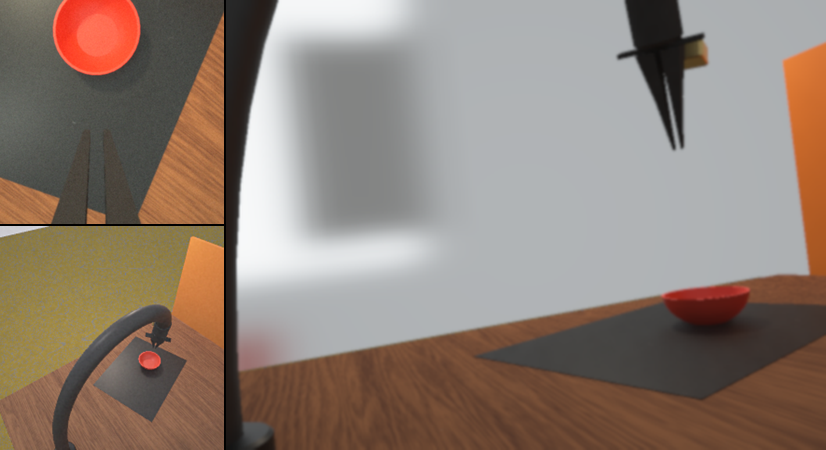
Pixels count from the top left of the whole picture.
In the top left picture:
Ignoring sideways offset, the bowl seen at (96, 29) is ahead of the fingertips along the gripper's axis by 9.4 in.
